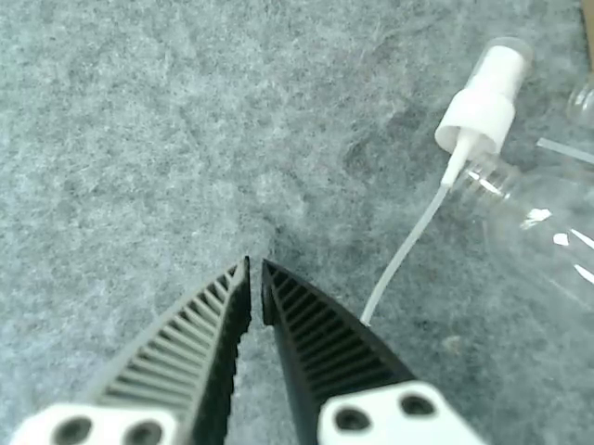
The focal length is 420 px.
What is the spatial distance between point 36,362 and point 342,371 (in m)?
0.112

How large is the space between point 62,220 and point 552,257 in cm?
17.0

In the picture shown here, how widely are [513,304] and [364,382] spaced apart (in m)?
0.081

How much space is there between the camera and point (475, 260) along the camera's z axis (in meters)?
0.143

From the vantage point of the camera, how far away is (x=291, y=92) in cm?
15.6

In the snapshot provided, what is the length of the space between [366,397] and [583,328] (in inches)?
3.99

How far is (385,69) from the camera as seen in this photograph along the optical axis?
15.7 cm

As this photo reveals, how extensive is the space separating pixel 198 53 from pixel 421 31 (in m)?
0.085

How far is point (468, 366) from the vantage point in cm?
13.7

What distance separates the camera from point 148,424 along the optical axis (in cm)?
7.2

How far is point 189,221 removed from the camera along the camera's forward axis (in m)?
0.148

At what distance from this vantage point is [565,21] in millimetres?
159

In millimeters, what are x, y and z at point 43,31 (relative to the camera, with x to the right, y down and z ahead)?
(-99, -77, 164)

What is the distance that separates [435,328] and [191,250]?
8.7cm

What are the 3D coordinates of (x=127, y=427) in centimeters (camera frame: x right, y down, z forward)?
(-2.8, 3.4, 7.1)

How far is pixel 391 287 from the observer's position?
5.59 inches

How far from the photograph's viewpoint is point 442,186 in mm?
145

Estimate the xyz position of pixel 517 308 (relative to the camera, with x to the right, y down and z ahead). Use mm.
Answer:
(73, 27, 140)
